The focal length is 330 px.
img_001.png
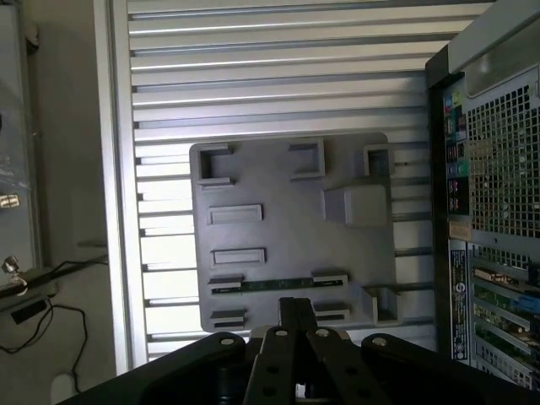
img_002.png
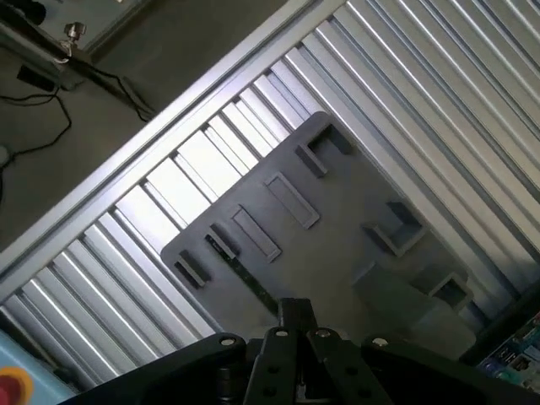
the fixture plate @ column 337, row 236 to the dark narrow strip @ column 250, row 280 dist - 0.092 meters
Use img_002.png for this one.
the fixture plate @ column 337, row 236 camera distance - 0.311 meters
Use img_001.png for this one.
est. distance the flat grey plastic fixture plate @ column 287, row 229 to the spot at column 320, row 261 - 0.050 meters
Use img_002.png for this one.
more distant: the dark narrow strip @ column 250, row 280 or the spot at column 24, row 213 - the spot at column 24, row 213
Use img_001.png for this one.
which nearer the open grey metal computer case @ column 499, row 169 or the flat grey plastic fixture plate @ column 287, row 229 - the open grey metal computer case
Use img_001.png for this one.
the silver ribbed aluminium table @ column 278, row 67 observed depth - 0.370 meters
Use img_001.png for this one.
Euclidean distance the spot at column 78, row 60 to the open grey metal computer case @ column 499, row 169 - 1.433 meters
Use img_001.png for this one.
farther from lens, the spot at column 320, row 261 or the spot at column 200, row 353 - the spot at column 320, row 261
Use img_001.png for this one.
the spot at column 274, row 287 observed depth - 0.362 meters
